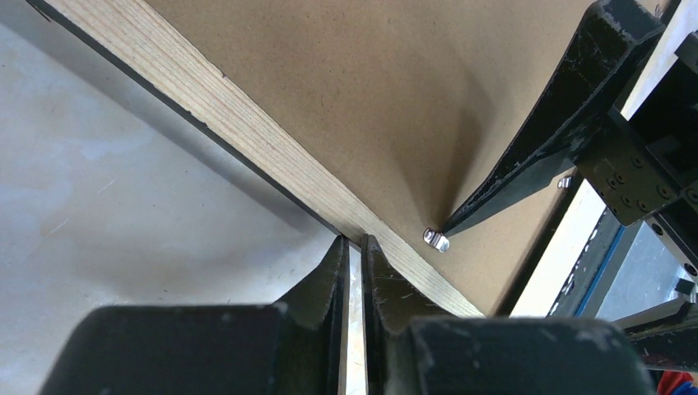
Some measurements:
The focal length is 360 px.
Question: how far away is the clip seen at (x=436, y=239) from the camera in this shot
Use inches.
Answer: 7.6 in.

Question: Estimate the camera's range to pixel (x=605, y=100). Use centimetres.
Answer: 13.2 cm.

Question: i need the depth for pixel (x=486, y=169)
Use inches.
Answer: 8.2 in.

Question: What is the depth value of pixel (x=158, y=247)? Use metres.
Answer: 0.121 m.

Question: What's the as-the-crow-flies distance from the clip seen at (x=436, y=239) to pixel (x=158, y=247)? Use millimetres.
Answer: 134 mm.

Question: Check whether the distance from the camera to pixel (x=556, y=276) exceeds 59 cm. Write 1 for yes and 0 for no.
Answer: 0

